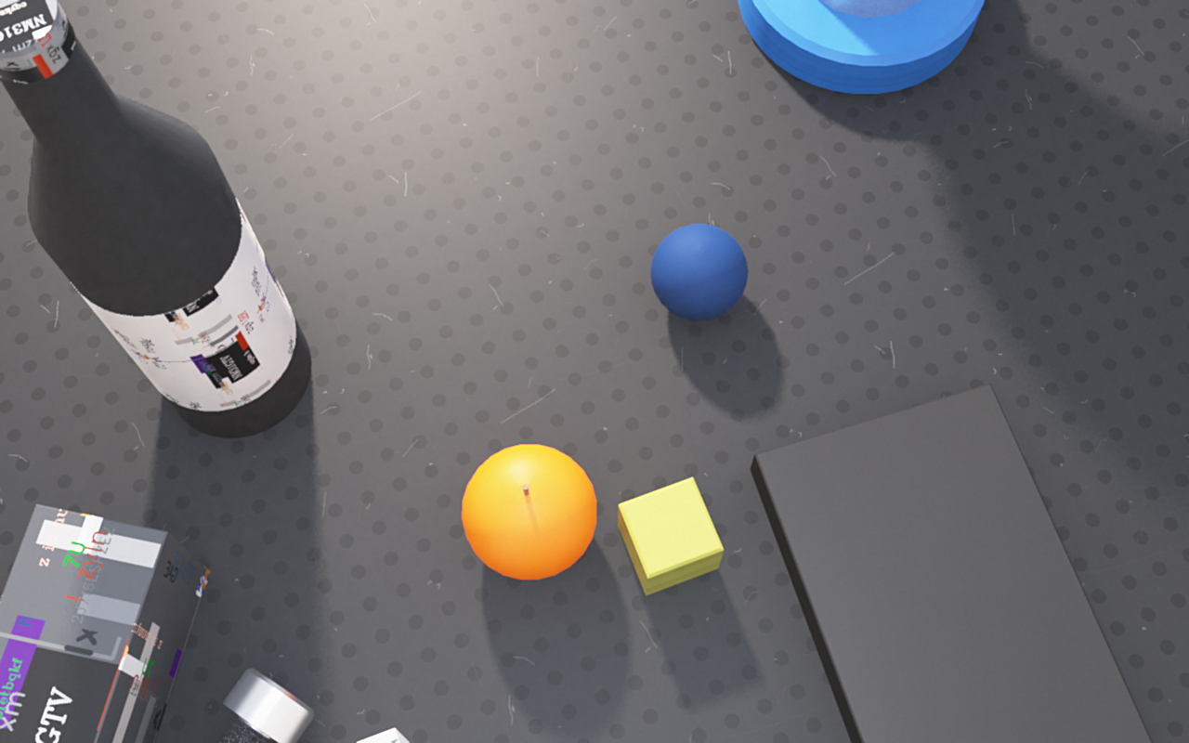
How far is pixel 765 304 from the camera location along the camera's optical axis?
737 mm

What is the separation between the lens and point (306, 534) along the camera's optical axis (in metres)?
0.692

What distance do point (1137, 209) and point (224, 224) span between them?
0.485m

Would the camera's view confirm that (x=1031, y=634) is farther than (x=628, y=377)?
No

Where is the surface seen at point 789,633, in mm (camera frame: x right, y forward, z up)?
(94, 671, -126)

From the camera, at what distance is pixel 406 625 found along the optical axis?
2.212ft

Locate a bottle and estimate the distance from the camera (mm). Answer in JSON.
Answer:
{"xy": [150, 235], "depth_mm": 530}

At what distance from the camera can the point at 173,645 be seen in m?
0.652

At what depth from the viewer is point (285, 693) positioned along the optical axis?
627 mm

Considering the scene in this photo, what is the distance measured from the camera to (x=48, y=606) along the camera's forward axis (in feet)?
1.982

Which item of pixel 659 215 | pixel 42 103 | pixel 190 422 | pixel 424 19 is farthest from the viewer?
pixel 424 19

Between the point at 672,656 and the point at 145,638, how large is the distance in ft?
0.794

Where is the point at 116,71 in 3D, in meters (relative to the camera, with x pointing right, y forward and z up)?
(-0.272, 0.795, 0.171)

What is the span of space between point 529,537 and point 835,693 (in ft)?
0.532

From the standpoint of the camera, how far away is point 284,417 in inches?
28.09

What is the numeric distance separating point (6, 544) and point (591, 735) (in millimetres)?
304

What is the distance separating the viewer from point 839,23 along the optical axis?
0.762 m
